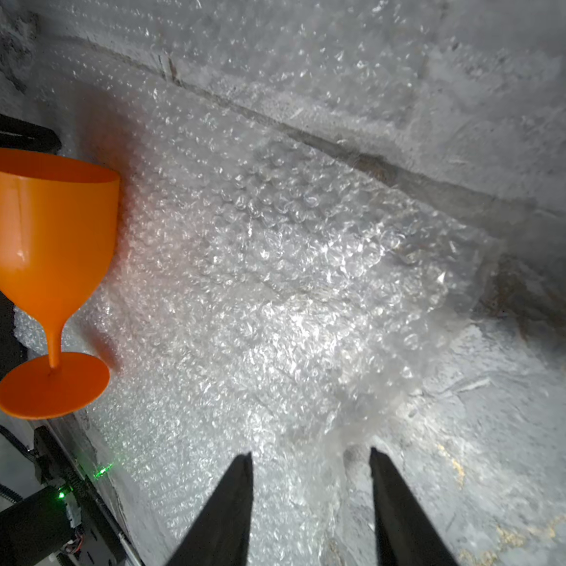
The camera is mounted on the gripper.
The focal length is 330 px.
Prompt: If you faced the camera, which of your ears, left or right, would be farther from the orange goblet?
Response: left

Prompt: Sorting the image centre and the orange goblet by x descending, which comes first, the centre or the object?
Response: the centre

